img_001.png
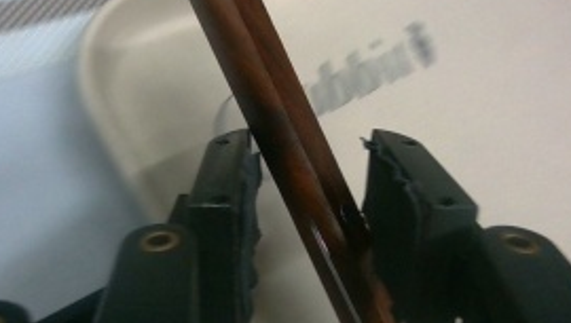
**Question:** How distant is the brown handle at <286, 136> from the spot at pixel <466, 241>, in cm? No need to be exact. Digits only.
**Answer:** 4

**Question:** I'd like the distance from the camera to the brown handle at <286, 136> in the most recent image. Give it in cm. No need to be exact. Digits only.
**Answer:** 9

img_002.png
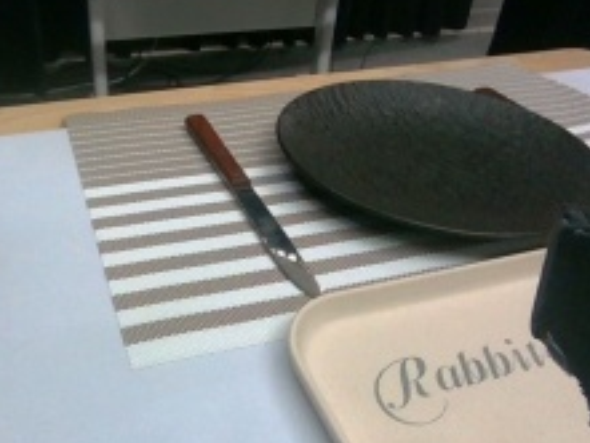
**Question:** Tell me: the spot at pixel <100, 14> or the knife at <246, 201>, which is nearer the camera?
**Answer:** knife at <246, 201>

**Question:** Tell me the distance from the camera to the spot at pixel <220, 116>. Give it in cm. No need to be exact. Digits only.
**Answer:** 46

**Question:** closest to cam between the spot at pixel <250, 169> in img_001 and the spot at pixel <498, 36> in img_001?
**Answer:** spot at pixel <250, 169> in img_001

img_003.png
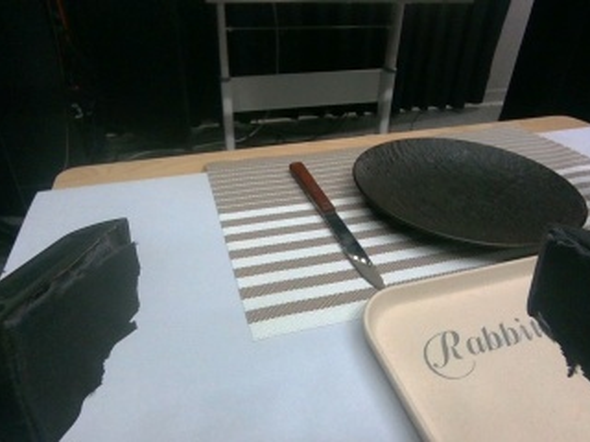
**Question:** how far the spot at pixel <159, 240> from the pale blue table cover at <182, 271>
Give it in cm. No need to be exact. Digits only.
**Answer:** 5

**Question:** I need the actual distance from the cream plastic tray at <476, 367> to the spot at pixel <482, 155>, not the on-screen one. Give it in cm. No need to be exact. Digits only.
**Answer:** 28

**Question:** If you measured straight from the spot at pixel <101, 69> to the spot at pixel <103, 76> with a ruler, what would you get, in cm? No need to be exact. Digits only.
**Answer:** 3

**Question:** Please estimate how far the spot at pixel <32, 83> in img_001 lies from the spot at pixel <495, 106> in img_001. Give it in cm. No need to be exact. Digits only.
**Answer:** 16

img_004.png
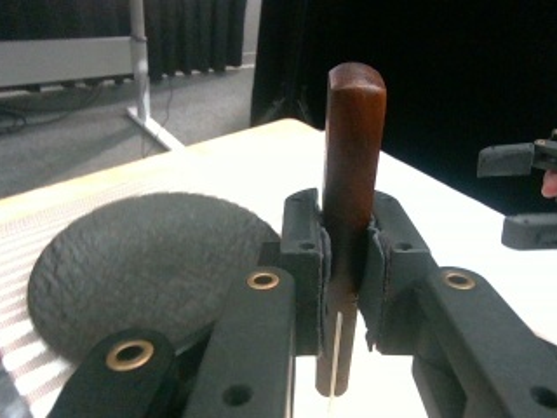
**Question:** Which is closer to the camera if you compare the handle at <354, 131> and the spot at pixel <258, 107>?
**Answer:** handle at <354, 131>

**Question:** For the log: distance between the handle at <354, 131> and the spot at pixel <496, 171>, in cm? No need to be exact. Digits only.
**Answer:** 28

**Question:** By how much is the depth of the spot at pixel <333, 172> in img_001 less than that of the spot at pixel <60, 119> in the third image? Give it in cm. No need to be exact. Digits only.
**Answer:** 119

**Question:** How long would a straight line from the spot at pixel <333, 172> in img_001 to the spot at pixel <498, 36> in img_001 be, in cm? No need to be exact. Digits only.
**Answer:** 15

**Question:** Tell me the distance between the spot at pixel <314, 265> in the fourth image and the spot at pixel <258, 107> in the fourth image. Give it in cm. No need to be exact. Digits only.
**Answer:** 166

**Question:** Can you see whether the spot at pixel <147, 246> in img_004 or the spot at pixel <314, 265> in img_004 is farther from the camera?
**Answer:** spot at pixel <147, 246> in img_004

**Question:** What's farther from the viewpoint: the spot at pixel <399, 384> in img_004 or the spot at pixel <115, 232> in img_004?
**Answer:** spot at pixel <115, 232> in img_004

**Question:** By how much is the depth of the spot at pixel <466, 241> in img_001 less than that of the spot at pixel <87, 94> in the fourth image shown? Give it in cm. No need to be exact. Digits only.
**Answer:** 198

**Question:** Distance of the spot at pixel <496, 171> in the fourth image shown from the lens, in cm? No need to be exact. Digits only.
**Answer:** 30

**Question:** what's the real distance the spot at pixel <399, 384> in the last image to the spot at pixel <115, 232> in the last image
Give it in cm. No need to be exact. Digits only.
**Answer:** 28

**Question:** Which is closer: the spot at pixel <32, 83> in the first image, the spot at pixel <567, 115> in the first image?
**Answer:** spot at pixel <32, 83> in the first image

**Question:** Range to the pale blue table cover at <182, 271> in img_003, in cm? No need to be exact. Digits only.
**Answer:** 30

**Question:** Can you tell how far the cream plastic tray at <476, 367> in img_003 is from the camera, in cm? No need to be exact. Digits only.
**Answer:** 23

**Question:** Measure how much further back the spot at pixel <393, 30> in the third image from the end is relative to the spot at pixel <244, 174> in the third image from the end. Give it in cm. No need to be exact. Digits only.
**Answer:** 227

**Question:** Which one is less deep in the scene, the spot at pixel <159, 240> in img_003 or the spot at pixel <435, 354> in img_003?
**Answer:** spot at pixel <435, 354> in img_003

